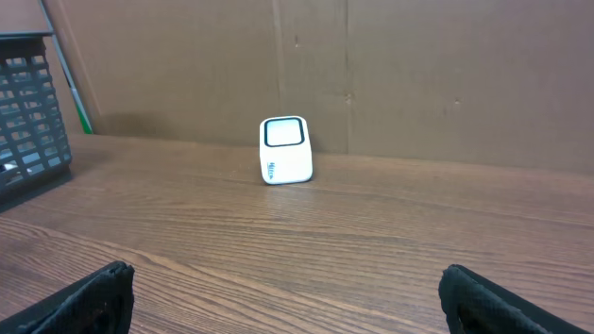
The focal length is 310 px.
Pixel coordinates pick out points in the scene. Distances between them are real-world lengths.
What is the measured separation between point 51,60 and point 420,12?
1.021 m

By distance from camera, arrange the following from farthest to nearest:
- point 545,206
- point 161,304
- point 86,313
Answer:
point 545,206
point 161,304
point 86,313

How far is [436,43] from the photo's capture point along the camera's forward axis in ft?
1.665

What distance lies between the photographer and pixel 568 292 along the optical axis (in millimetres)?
299

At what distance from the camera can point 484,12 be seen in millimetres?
466

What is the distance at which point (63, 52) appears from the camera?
880 millimetres

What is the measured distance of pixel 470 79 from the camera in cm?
51.0

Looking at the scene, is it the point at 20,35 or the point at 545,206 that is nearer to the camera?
the point at 545,206

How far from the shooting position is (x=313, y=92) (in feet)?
2.041

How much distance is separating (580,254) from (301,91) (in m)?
0.491

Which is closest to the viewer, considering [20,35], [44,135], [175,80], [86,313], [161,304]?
[86,313]

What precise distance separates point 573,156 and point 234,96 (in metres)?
0.644

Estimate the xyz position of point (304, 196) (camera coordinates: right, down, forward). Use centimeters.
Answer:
(1.2, 4.8, 50.1)

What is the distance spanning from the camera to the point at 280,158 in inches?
20.68

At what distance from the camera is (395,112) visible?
0.579m

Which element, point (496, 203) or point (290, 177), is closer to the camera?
point (496, 203)

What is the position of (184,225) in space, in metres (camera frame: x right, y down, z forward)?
(-0.165, 0.087, 0.449)

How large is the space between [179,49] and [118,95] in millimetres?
290

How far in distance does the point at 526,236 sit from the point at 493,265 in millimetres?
80

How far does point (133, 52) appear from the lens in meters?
0.772

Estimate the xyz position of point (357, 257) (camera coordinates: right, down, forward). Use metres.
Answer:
(0.072, 0.108, 0.366)

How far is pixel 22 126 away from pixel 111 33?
1.229 feet

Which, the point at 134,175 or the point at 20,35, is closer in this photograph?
the point at 20,35
